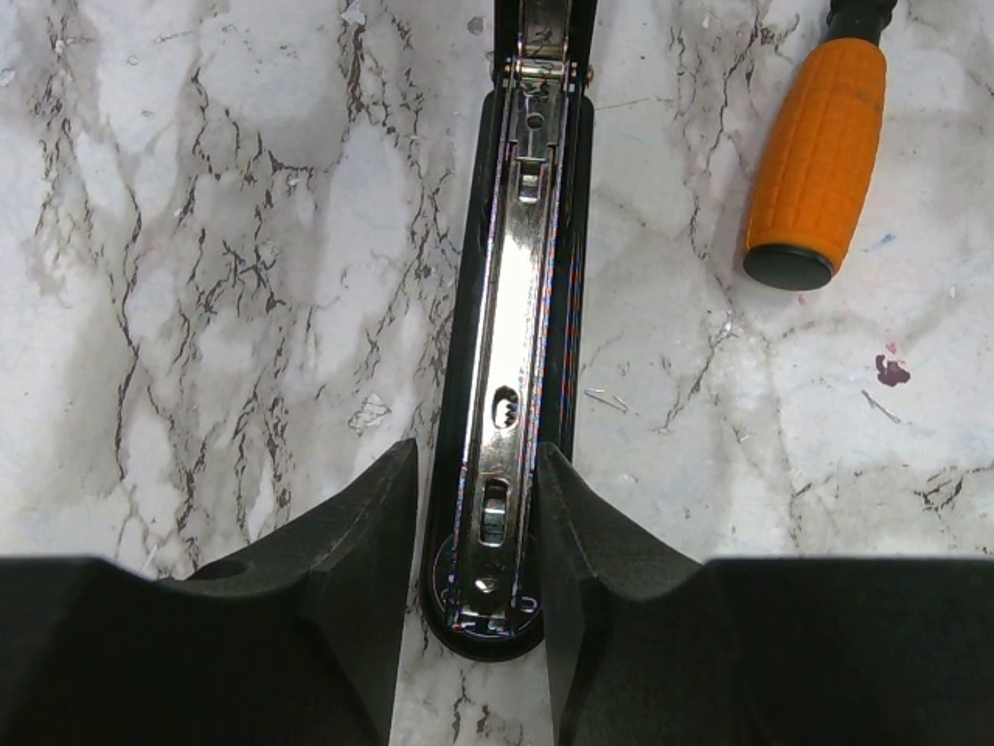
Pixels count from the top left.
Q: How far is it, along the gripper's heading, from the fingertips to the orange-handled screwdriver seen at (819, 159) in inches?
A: 2.1 inches
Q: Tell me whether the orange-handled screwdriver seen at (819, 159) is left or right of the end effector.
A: Right
